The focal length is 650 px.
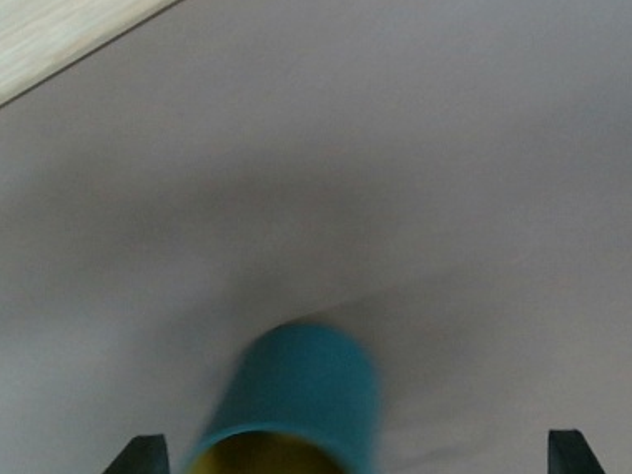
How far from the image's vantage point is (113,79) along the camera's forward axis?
1.015 feet

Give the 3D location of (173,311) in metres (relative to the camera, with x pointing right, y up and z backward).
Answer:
(-0.071, -0.038, -0.343)

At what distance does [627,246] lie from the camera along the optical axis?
304mm

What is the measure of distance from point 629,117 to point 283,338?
197mm

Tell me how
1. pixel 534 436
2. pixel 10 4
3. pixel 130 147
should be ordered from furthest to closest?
pixel 534 436 > pixel 130 147 > pixel 10 4

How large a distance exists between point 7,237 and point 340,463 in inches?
7.79

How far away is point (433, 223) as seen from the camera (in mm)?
314

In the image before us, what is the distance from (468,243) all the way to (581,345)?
82mm

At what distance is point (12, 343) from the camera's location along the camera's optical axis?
0.360 m

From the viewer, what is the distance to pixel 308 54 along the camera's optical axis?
29.8cm

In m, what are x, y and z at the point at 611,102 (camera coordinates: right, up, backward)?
(0.138, 0.063, -0.284)

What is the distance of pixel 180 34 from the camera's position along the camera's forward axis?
0.301 m

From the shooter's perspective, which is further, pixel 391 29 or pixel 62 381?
pixel 62 381

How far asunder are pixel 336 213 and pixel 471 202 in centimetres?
6.6

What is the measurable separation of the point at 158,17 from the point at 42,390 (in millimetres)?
207

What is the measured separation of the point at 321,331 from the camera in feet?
1.080

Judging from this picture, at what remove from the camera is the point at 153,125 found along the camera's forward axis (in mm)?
316

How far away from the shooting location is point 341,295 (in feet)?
1.089

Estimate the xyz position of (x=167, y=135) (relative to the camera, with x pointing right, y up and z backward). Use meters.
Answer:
(-0.070, 0.049, -0.317)

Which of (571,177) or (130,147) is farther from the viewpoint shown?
(130,147)

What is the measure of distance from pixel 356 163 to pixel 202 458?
14.6cm

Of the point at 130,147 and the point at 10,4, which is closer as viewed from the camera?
the point at 10,4

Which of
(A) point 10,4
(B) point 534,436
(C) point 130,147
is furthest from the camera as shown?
(B) point 534,436
